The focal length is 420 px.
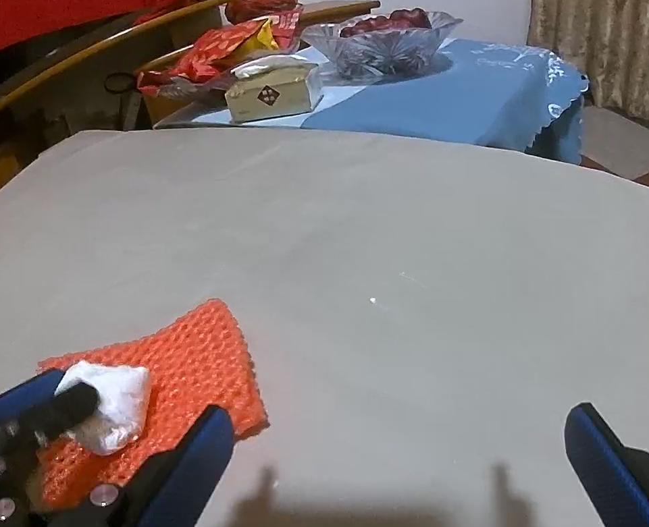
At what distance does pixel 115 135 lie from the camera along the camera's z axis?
713 millimetres

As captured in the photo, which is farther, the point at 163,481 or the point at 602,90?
the point at 602,90

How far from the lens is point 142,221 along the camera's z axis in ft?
1.296

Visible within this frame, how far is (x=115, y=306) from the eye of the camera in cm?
29.9

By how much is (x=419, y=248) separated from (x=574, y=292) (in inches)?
4.17

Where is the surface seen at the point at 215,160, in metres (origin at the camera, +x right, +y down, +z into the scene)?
(-0.130, -0.120, 0.466)

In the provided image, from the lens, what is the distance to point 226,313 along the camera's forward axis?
23.5 cm

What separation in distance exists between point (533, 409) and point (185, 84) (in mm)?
615

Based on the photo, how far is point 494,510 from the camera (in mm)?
138

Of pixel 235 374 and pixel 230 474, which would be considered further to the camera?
pixel 235 374

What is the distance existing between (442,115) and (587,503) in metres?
0.435

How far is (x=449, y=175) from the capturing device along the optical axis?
33.8 centimetres

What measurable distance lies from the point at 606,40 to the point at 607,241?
2.000 metres

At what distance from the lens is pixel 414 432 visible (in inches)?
6.91

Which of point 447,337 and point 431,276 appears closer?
point 447,337

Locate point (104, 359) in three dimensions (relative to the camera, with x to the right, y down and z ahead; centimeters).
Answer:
(-14.1, 5.6, 22.9)

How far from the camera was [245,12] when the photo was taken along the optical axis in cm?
117.2

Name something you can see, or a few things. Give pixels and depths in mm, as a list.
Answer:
- white wad [119,403]: 172 mm
